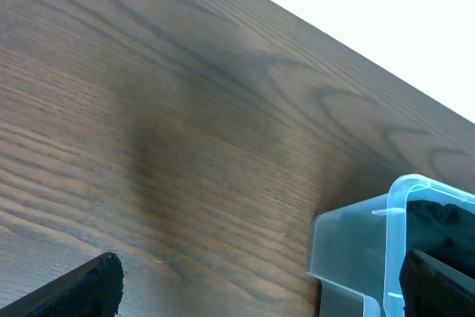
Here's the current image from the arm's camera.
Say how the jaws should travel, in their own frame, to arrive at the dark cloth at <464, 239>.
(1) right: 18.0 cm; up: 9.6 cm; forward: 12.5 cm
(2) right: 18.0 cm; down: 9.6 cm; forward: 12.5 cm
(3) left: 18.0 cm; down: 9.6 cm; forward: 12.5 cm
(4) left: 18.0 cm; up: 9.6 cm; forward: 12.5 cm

2

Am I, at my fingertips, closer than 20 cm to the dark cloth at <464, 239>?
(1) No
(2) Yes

1

